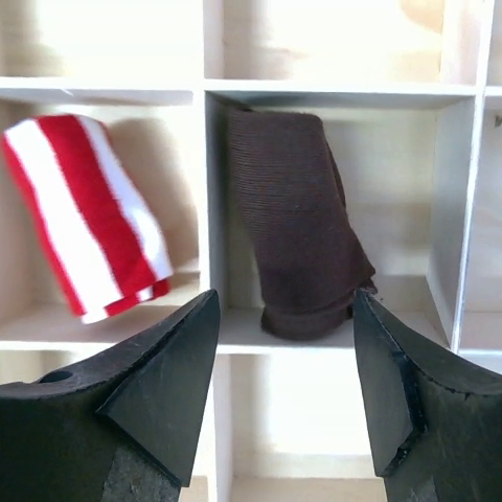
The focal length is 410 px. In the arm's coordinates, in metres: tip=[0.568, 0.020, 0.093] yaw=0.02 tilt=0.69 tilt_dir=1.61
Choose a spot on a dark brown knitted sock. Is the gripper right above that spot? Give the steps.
Dark brown knitted sock: pixel (313, 261)
Going straight down, the gripper lands at: (288, 283)
Offset right in the picture ≈ 0.010 m
Offset up in the picture ≈ 0.009 m
Picture right, in the arm's axes = (cos(yaw), sin(yaw)) = (cos(0.02), sin(0.02)) = (1.000, 0.020)
Picture up, in the arm's axes = (-sin(yaw), cos(yaw)) = (-0.020, 1.000)
Move = offset right × picture right + offset up × picture up = 0.010 × (1.000, 0.020) + 0.009 × (-0.020, 1.000) = (0.010, 0.009) m
Target = tip + move = (0.568, 0.020) + (0.010, 0.009) = (0.578, 0.029) m
Distance to move = √(0.010² + 0.009²) = 0.013 m
Lined up (within 0.02 m)? 0.013 < 0.02, so yes
